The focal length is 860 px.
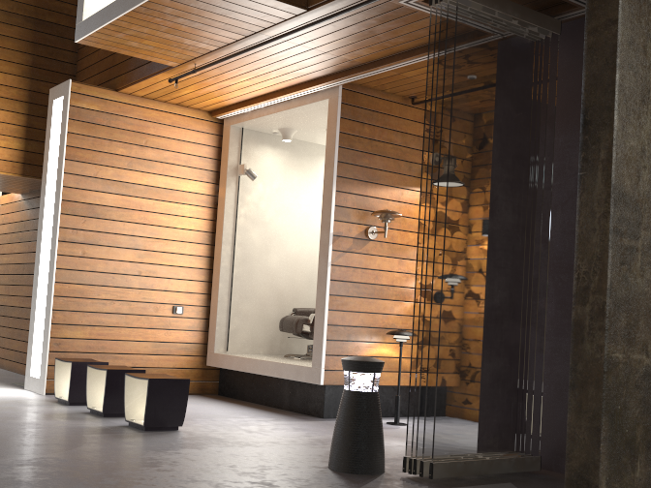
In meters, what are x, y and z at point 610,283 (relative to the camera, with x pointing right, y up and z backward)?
(1.07, -0.15, -3.27)

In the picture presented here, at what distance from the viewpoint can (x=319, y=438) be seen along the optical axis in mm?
6522

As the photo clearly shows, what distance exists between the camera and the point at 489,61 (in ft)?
17.7

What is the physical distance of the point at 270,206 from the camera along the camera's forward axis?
954cm

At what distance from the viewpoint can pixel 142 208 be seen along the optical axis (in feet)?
28.8

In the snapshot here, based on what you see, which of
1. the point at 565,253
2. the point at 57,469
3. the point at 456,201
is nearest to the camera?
the point at 57,469

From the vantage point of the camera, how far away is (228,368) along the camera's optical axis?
28.8 ft

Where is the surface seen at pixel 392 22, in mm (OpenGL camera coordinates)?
(481, 1590, -6227)

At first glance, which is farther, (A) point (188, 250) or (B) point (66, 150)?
(A) point (188, 250)

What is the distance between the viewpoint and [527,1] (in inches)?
224

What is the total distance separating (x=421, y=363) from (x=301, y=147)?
16.7ft

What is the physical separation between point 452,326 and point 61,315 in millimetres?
4543

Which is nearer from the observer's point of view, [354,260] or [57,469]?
[57,469]

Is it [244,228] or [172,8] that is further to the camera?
[244,228]

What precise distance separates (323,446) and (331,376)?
1568 mm

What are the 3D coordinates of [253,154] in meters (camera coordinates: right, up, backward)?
(-0.80, 0.98, -9.42)

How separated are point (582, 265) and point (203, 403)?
5672 millimetres

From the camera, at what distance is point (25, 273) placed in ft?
33.8

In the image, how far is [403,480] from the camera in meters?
5.01

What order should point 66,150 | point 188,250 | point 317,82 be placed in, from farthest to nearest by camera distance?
point 188,250 > point 66,150 > point 317,82

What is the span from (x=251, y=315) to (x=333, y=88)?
2.80 m

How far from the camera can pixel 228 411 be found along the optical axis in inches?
310

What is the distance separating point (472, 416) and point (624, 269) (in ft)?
6.92
